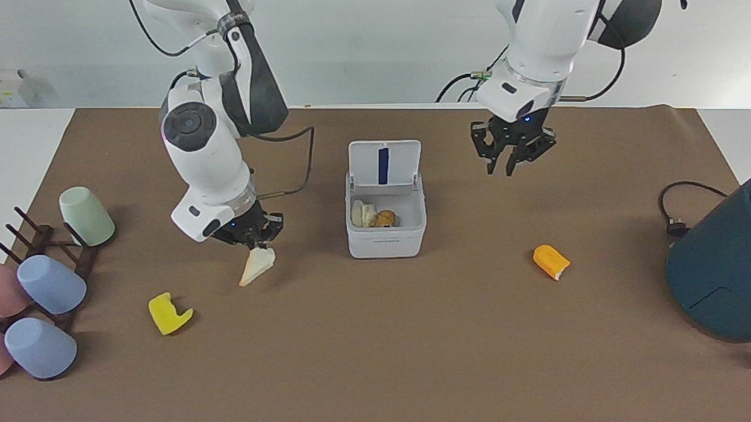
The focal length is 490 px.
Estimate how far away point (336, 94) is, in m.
2.04
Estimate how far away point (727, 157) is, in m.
1.17
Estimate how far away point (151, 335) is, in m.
0.89
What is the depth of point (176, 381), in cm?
84.4
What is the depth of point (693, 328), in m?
0.92
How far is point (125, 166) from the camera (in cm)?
111.9
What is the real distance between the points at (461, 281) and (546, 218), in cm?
25.0
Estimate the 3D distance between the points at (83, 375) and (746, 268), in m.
1.12
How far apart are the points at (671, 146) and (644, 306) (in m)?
0.46
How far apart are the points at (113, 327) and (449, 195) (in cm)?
72.0
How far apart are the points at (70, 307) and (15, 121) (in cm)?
58.4
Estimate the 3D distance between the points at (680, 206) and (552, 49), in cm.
70.1
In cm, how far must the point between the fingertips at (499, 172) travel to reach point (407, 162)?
18.3
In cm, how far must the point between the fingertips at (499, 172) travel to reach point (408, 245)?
22.7
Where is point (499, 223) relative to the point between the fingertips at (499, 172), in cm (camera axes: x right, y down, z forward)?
5.3, 9.9, 20.6
